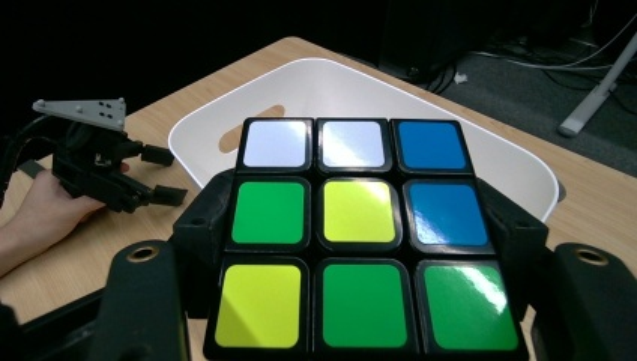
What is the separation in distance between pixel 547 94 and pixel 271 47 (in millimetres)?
1480

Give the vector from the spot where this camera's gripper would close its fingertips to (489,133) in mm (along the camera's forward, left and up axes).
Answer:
(131, -119, 42)

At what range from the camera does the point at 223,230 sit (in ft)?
0.236

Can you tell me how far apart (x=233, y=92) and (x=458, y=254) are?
27.4cm

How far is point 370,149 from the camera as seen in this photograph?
84 millimetres

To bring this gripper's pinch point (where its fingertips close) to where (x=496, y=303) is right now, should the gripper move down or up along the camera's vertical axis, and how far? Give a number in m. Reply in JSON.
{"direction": "down", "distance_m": 0.016}

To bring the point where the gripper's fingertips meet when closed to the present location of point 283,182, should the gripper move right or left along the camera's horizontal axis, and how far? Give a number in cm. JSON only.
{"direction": "left", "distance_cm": 1.7}

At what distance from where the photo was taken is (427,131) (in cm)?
8.7

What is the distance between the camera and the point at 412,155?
82mm

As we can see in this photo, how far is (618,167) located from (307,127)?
1607 mm

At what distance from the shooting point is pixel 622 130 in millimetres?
1353

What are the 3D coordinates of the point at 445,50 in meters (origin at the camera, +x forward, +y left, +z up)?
(1.590, -0.624, 0.635)

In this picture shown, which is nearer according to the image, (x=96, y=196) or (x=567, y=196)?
(x=96, y=196)

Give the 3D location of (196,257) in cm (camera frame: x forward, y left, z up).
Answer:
(6.9, 2.6, -1.7)

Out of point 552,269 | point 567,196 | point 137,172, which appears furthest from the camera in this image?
point 137,172

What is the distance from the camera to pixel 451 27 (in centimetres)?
151.2

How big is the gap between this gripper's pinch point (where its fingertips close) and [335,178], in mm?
34

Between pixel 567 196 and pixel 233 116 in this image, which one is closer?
pixel 233 116

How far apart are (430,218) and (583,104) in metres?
1.790

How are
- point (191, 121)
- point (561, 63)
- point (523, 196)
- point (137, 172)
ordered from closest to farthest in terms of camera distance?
point (523, 196) < point (191, 121) < point (137, 172) < point (561, 63)

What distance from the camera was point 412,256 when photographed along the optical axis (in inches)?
2.71

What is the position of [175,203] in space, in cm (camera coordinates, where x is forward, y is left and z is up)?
(38.9, 17.1, -2.8)

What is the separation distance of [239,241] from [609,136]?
1.761m

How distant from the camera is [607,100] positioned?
1481 millimetres

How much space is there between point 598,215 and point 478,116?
0.197 meters

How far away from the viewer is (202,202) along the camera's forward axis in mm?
78

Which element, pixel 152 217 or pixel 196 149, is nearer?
pixel 196 149
